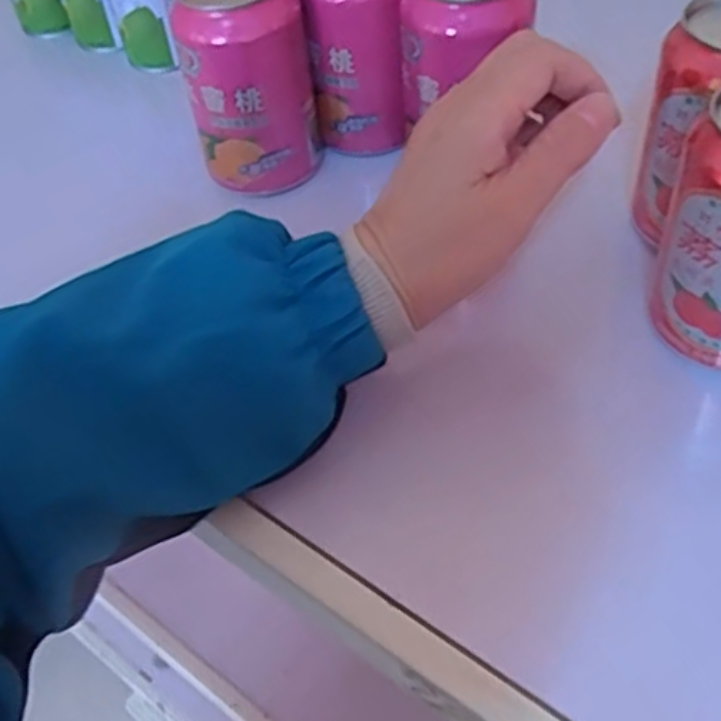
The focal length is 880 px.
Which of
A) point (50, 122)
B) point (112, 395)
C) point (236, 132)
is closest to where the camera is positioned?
point (112, 395)

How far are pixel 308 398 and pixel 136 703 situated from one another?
3.914 feet

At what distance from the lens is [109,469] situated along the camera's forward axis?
31.3cm

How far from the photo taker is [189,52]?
403 mm

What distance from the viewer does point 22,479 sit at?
31.0cm

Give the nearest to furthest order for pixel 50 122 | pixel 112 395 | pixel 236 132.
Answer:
pixel 112 395 → pixel 236 132 → pixel 50 122

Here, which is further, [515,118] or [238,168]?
[238,168]

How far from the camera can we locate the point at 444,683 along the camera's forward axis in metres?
0.311

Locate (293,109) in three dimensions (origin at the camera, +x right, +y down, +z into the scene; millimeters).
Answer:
(-34, -129, 436)

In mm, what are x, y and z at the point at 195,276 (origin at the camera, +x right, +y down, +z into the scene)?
(-61, -31, 319)

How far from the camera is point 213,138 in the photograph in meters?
0.445

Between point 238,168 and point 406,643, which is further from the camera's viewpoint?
point 238,168

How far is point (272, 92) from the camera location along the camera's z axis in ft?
1.377

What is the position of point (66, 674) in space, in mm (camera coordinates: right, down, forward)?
(-456, 480, 1414)

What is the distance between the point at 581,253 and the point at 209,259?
0.697 feet

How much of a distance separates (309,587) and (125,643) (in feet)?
2.775

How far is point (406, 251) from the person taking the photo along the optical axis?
0.317 m

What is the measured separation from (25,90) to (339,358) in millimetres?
443

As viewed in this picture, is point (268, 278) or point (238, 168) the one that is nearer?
point (268, 278)

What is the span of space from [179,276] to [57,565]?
0.376 feet

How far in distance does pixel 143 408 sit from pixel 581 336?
0.213 metres

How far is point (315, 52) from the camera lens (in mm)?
439

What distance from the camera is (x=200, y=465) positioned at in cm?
32.3
